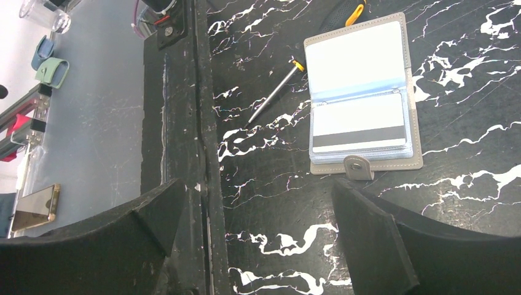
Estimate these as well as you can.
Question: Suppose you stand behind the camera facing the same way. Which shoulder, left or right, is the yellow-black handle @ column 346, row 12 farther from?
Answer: left

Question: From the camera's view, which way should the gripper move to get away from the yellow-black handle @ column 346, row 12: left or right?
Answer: left

